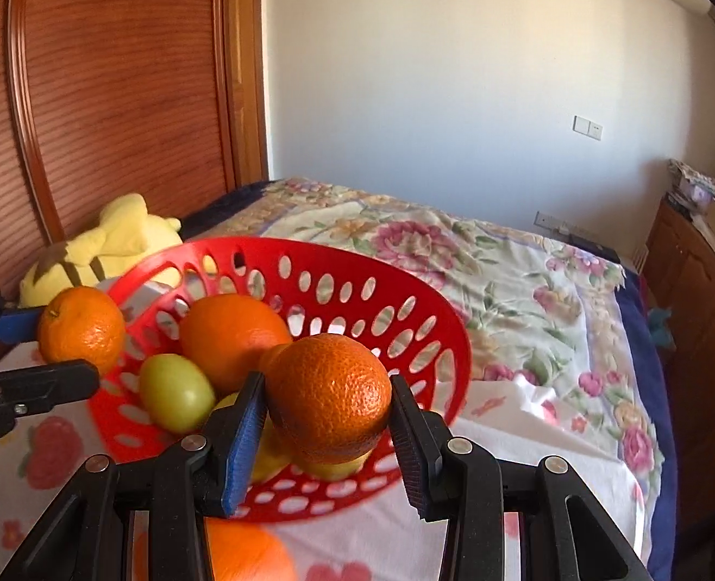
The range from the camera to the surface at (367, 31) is 1.447 m.
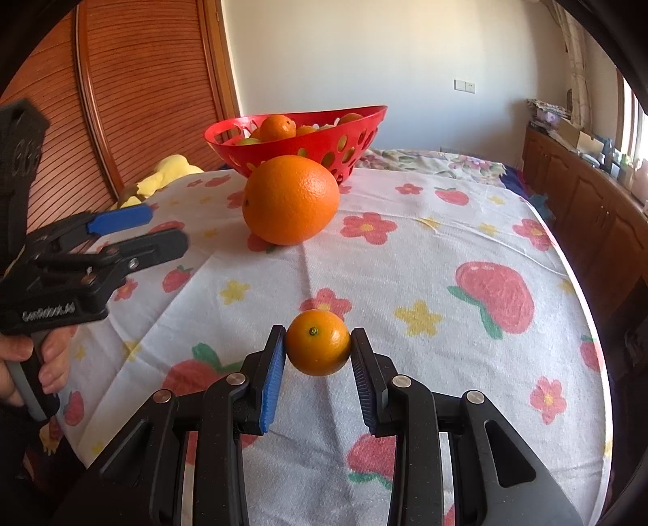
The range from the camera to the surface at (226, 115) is 1.096 m.
